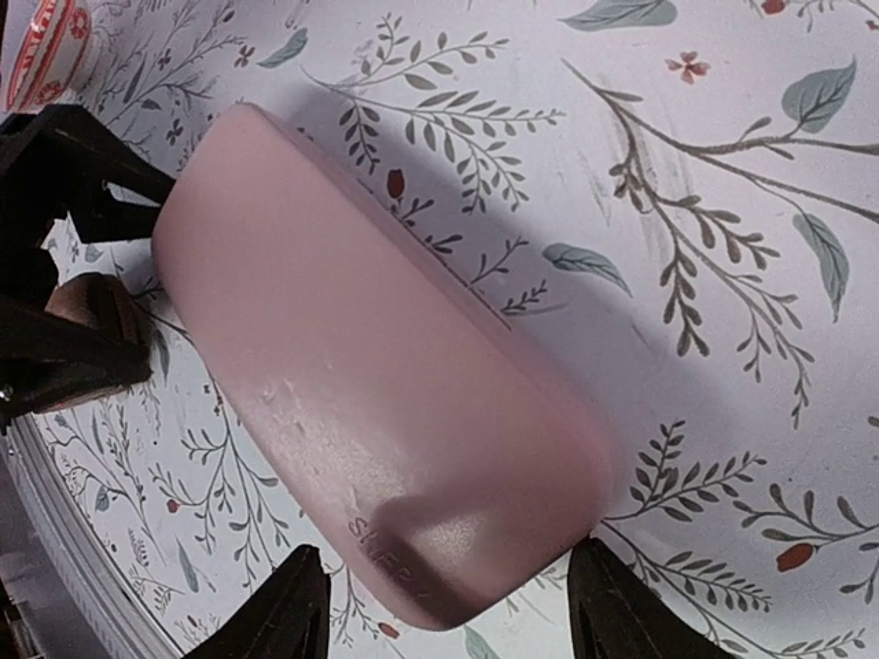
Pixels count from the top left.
How much does the wrist need to advance for the fingertips to be even with the oblong pink hard-shell case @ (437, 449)? [millimetres] Digits only. 14
If I wanted my jaws lined up with the oblong pink hard-shell case, how far would I slide sideways? [millimetres] Digits only. Positive means right. -2
Up or down from the gripper's aim in the wrist cam: how far to the oblong pink hard-shell case? [millimetres] Digits only. Positive means down. -23
